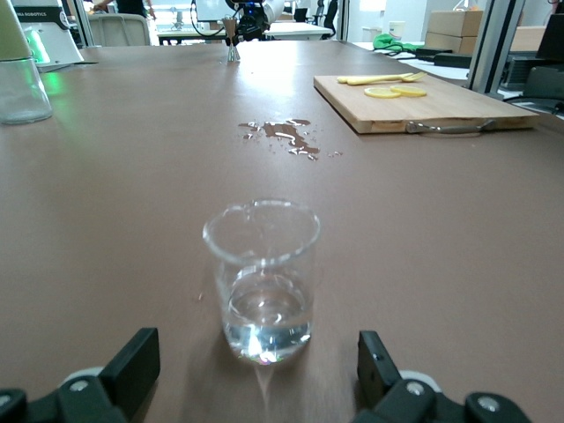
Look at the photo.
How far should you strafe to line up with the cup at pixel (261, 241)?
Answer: It's 0.4 cm to the left.
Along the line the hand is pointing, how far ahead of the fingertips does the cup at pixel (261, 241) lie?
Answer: That'd be 7.4 cm.
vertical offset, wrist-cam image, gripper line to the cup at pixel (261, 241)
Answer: 3.2 cm up in the wrist view.
